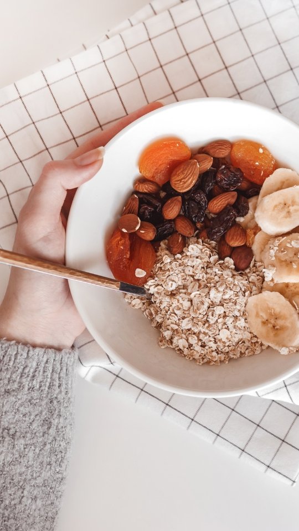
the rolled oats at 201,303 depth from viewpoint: 45.5 centimeters
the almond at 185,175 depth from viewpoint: 45.8 centimeters
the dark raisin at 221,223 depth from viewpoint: 46.7 centimeters
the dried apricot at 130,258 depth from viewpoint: 46.8 centimeters
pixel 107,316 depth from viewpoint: 45.8 centimeters
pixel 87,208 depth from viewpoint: 45.5 centimeters
